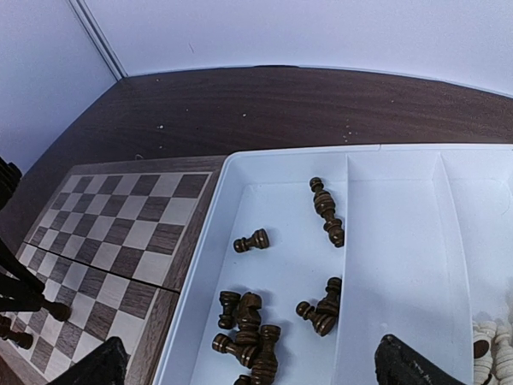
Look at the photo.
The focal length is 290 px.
Query: The white tray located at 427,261: left or right of the hand? Tell me briefly.
Result: Right.
Query: what's the forward distance to the small dark pawn located at 229,299 from the fingertips along the gripper's pointing direction
Tell me briefly.
Result: That'd be 9.3 centimeters.
Query: Say whether the arm needs to shift left or right to align with the small dark pawn located at 229,299. Tell me briefly.
Result: Hmm, left.
